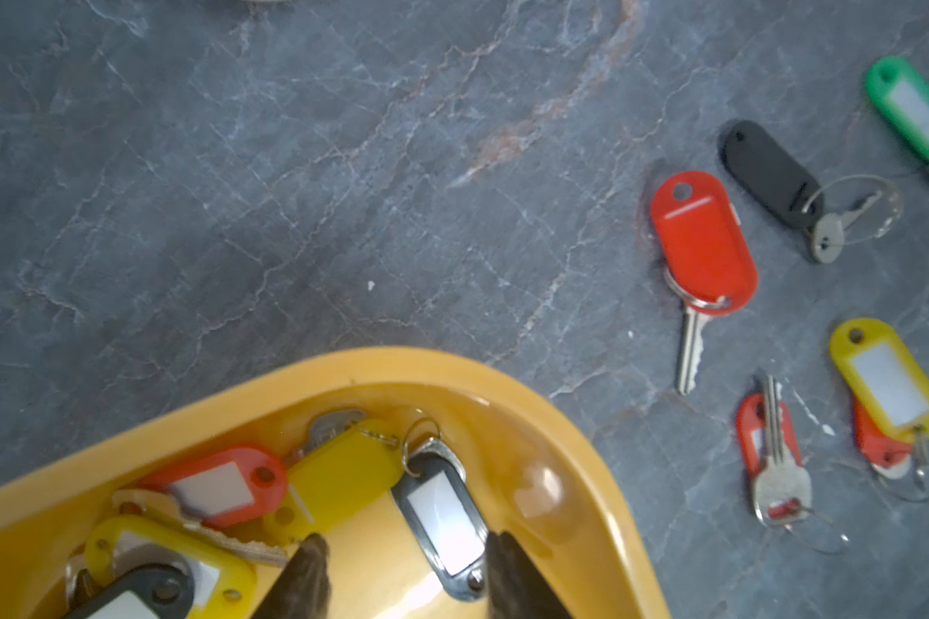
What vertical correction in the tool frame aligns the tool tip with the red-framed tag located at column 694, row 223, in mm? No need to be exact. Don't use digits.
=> up: fifty-five millimetres
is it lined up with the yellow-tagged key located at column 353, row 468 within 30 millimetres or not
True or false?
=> true
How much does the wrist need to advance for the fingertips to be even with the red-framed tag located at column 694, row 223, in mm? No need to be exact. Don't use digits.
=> seventy-seven millimetres
